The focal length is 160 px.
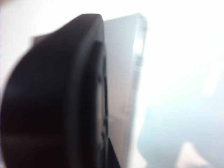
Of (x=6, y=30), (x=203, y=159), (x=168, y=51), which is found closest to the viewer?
(x=203, y=159)

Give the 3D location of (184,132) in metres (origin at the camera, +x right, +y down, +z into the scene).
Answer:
(0.082, 0.058, 0.187)

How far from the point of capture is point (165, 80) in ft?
0.674

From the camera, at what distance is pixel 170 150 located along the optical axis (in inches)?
7.73

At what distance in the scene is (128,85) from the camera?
8.58 inches

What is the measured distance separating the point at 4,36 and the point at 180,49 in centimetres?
68.1

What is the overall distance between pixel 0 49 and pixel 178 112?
71.4 centimetres

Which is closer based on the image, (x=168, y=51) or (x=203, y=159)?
(x=203, y=159)

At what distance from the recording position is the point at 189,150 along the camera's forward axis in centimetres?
18.3

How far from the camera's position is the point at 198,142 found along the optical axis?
6.97 inches

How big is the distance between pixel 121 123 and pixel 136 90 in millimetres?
50

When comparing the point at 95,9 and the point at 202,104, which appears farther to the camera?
the point at 95,9

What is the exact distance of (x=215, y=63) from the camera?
0.564ft

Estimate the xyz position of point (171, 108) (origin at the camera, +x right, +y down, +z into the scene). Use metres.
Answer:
(0.071, 0.031, 0.196)

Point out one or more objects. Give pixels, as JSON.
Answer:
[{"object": "phone", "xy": [52, 98]}]

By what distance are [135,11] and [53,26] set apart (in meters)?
0.251

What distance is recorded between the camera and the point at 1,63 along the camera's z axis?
0.620m

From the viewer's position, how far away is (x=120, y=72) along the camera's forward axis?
0.228 meters
